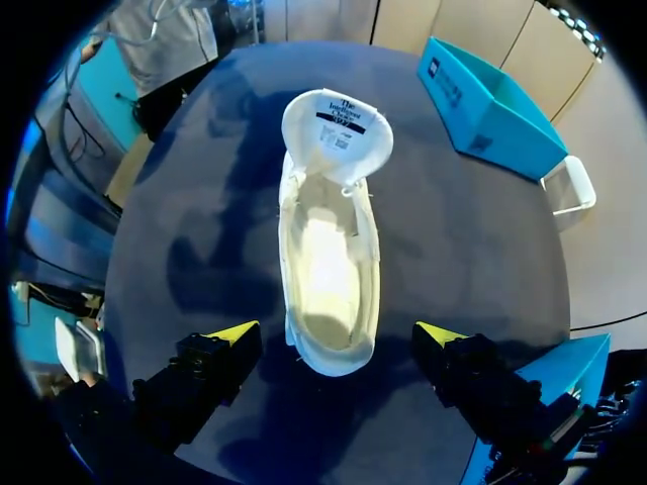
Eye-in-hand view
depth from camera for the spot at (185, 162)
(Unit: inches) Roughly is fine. The depth is 11 in.
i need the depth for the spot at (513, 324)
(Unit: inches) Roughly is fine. Maybe 9 in.
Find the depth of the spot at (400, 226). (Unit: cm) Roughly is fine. Close to 27 cm.
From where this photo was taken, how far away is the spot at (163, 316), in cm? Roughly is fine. Close to 21 cm.
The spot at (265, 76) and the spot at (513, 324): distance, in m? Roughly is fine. Close to 0.74 m.
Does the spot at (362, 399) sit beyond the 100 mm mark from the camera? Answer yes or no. yes
